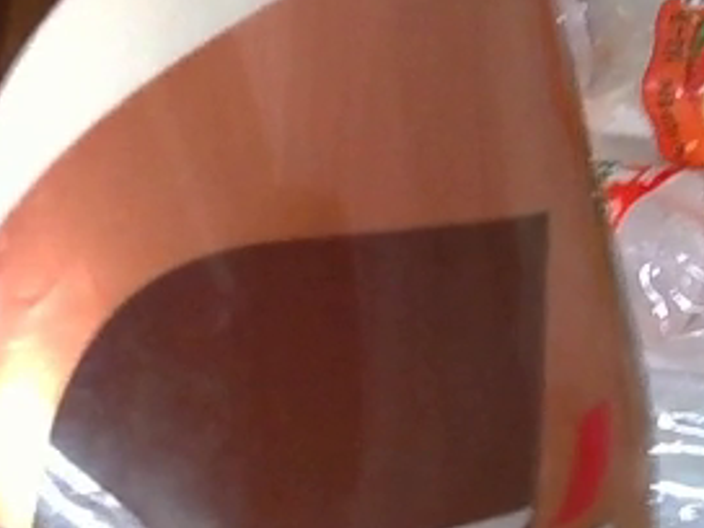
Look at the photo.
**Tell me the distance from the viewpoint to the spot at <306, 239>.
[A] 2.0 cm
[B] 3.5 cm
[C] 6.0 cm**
[C]

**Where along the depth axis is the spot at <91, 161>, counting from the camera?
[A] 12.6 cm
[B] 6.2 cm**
[B]

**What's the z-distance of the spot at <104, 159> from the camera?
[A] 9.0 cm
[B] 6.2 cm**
[B]

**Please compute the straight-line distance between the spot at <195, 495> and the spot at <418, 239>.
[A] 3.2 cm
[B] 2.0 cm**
[B]

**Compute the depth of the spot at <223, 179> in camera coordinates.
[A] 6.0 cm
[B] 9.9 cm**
[A]

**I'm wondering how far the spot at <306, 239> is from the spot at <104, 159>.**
1.4 cm

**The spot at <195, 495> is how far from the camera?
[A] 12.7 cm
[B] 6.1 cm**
[B]

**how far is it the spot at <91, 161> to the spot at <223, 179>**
0.9 cm

